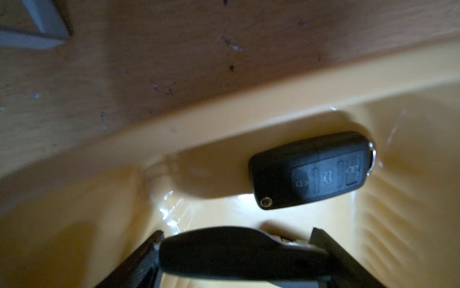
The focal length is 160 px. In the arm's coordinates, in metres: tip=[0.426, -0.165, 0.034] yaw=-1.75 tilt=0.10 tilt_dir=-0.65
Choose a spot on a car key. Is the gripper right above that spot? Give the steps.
Car key: at (244, 252)
Spot straight below the gripper: (234, 210)
Gap right in the picture ≈ 0.002 m
Gap up in the picture ≈ 0.018 m, ignoring height (the point only appears below the landing spot because of the viewpoint)
Picture right, in the arm's axes = (cos(yaw), sin(yaw)) = (cos(-1.75), sin(-1.75)) = (-0.178, -0.984)
Picture up, in the arm's axes = (-sin(yaw), cos(yaw)) = (0.984, -0.178)
Move = gap right · picture right + gap up · picture up = 0.002 · (-0.178, -0.984) + 0.018 · (0.984, -0.178) = (0.017, -0.005) m
Target = tip + move = (0.426, -0.165) + (0.017, -0.005) = (0.443, -0.170) m
Distance to move = √(0.017² + (-0.005)²) = 0.018 m
Lined up (within 0.02 m)? 0.018 < 0.02, so yes
